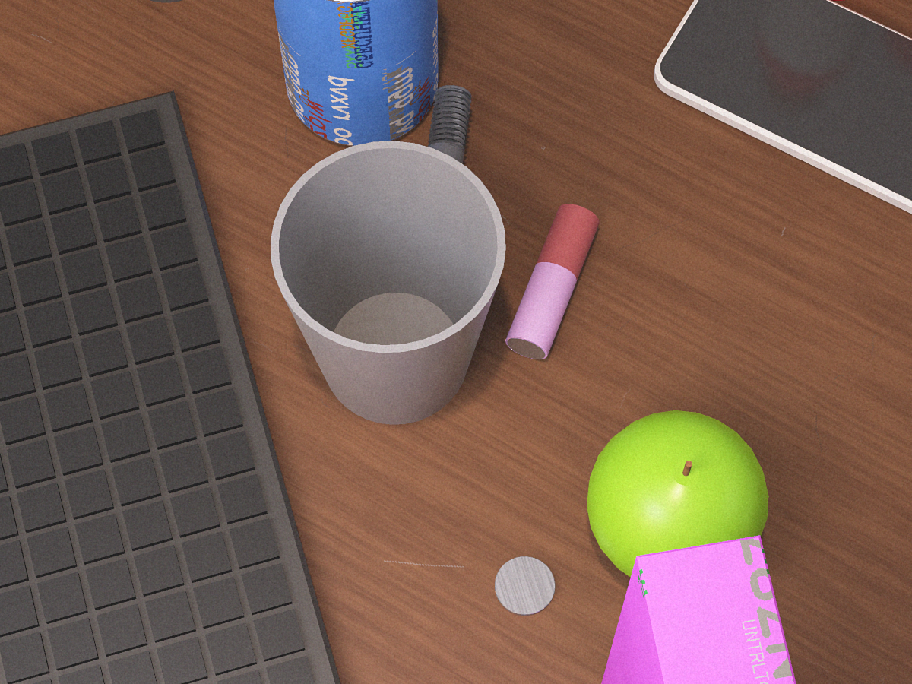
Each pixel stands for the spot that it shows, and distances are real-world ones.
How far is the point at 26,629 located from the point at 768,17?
409 mm

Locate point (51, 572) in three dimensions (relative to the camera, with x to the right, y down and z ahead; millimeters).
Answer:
(-156, 89, 797)

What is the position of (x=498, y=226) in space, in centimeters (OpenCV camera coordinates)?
(1.5, -4.2, 75.6)

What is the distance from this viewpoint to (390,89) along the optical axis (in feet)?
2.773

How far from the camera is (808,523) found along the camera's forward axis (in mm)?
822

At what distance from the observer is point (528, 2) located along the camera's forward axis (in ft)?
3.009

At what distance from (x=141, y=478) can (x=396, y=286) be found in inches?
5.18

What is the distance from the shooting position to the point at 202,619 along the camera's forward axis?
78.9cm

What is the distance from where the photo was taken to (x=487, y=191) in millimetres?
762

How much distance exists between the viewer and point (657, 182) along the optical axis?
88.2cm

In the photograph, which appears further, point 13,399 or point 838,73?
point 838,73

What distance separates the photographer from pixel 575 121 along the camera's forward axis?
894mm

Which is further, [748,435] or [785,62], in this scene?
[785,62]

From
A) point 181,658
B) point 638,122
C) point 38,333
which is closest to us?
point 181,658

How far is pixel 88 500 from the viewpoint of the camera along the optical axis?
2.649ft

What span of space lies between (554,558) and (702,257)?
0.147m

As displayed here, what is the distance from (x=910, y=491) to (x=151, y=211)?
330mm
